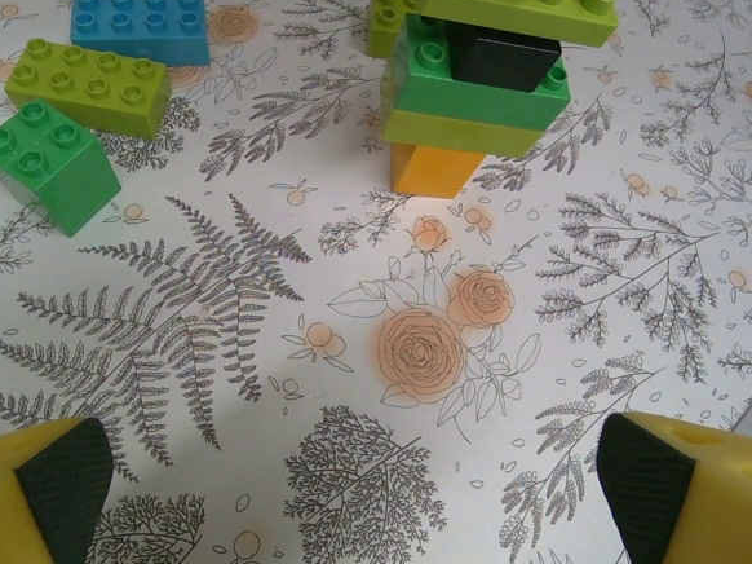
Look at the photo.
With respect to the blue brick @ (159, 26), the fingertips show up on the right side of the frame.
In order to be centred horizontally, the green brick @ (113, 92) would have to be shifted to the right.
